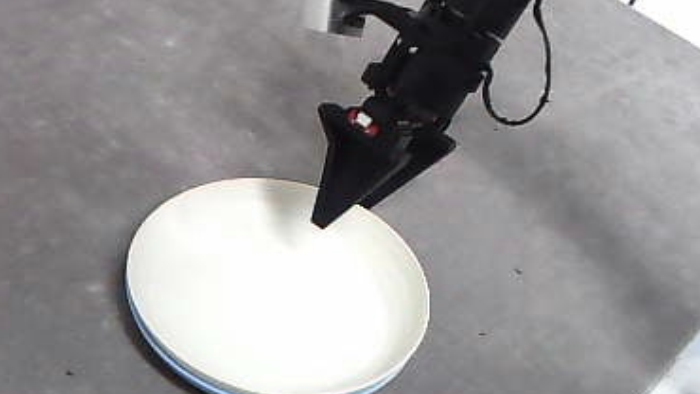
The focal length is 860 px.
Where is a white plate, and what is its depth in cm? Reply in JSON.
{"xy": [294, 315], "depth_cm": 58.0}
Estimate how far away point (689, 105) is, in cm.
91.6
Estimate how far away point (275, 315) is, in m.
0.575
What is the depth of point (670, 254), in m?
0.731
